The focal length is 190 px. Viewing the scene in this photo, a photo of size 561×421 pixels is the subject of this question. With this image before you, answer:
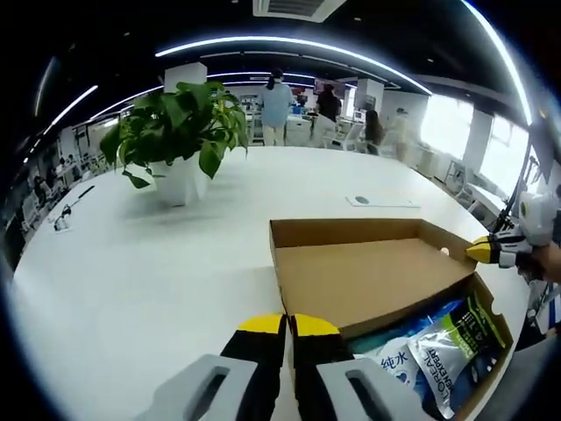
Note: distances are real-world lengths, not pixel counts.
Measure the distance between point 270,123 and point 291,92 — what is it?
564mm

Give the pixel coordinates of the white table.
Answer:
[131, 281]

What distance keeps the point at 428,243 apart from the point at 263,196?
39.2 centimetres

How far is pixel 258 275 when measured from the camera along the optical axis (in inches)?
10.53

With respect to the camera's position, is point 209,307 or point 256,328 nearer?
point 256,328

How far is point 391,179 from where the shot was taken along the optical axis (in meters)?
0.686

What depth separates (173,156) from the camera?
0.952 feet

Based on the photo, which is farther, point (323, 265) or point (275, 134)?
point (275, 134)

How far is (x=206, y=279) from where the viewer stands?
25.0cm

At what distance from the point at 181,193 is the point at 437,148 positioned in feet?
17.024

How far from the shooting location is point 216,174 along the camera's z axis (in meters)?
0.561

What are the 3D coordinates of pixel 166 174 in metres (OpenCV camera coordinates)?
(-0.265, -0.118, 0.321)

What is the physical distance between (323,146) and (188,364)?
2.842 m

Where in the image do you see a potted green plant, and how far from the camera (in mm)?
(175, 145), 275 mm

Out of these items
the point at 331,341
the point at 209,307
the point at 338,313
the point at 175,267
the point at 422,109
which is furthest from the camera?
the point at 422,109

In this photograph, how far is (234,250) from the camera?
30.4cm

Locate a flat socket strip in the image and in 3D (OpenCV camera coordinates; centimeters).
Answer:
(376,201), at (25.7, -8.1, 49.8)

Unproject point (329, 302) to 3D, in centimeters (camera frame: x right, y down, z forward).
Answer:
(3.9, 7.2, 16.9)

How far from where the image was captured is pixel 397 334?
0.511 ft

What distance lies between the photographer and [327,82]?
7.824 ft
